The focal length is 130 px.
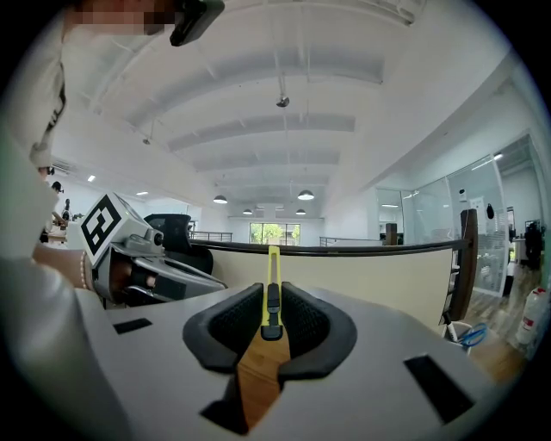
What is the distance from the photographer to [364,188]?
2.670m

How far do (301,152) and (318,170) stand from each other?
1.081 m

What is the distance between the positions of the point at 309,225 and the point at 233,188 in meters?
3.912

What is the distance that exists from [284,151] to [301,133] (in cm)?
81.4

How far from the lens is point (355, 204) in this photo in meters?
3.476

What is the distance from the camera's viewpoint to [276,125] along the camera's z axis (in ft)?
9.247

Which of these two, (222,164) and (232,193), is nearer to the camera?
(222,164)

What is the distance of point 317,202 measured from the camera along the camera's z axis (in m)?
5.738

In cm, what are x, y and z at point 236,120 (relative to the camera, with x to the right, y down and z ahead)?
(-94.1, -237.9, 266.9)

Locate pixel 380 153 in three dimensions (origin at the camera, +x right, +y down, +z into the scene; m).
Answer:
(1.895, -1.140, 1.799)

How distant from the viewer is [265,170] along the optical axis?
185.12 inches

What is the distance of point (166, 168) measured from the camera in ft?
11.827

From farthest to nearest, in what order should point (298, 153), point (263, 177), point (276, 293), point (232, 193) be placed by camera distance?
point (232, 193)
point (263, 177)
point (298, 153)
point (276, 293)

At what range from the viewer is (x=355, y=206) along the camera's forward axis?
353.0 cm

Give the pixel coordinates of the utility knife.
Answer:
(273, 268)

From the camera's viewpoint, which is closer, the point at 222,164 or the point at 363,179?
the point at 363,179

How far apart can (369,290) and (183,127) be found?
456.2cm

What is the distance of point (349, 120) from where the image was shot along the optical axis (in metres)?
2.388
